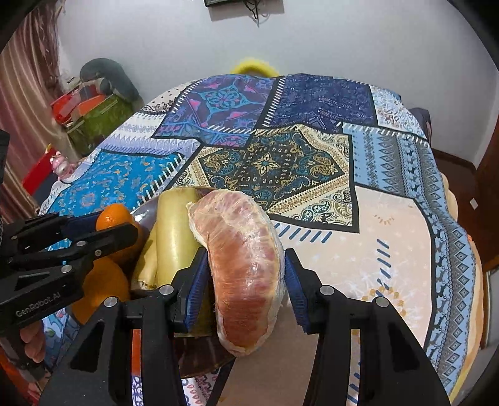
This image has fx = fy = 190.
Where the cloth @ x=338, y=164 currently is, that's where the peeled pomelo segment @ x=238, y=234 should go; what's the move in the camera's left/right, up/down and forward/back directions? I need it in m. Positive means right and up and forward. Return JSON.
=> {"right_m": 0.126, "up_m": 0.071, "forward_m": 0.115}
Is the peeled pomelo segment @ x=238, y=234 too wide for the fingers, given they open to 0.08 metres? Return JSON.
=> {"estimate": false}
